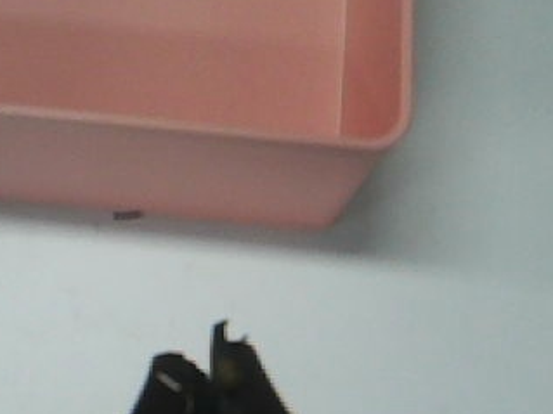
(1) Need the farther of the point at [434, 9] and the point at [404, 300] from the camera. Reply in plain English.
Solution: Probably the point at [434, 9].
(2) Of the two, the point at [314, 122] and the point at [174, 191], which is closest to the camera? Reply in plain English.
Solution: The point at [174, 191] is closer.
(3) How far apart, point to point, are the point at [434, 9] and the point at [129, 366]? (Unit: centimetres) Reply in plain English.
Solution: 22.8 cm
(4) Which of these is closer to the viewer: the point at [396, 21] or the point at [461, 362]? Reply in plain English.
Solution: The nearer one is the point at [396, 21].
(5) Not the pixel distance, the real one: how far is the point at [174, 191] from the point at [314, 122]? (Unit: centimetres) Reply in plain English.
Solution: Around 8.8 cm.
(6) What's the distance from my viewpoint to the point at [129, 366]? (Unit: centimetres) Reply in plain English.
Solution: Roughly 35.1 cm.
